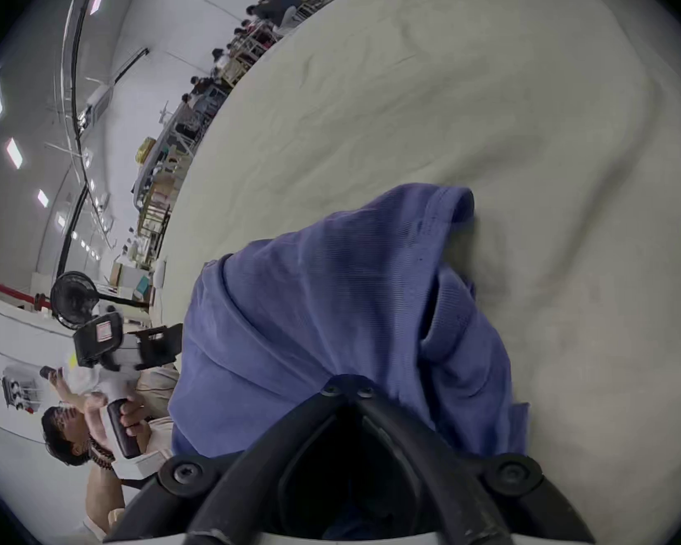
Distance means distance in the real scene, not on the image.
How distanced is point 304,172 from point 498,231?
0.619 ft

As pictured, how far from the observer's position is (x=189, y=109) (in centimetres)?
424.1

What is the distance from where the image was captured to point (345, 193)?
17.7 cm

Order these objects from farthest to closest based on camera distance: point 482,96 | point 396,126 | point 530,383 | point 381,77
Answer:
1. point 381,77
2. point 396,126
3. point 482,96
4. point 530,383

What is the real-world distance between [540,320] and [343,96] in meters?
0.28

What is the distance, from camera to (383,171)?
0.16 meters

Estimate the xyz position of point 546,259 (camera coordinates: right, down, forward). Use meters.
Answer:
(0.096, -0.006, 0.082)

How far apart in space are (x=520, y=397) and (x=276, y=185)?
0.29 metres

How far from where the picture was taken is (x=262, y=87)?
514 millimetres

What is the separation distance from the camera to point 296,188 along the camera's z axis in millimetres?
225

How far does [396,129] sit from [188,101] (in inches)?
275.63

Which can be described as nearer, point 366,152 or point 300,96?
point 366,152

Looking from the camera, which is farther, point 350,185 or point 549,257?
point 350,185

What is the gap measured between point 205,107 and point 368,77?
21.977 feet

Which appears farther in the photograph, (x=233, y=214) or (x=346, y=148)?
(x=233, y=214)

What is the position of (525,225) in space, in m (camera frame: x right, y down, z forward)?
(0.091, -0.024, 0.090)

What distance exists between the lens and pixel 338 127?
21.0cm

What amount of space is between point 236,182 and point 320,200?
249mm

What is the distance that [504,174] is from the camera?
101 millimetres

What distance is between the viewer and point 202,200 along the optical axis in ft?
1.65

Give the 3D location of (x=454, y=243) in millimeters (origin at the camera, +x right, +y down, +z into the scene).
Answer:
(61, -15, 115)

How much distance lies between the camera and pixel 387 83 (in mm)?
181

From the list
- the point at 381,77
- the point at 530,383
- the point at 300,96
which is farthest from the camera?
the point at 300,96
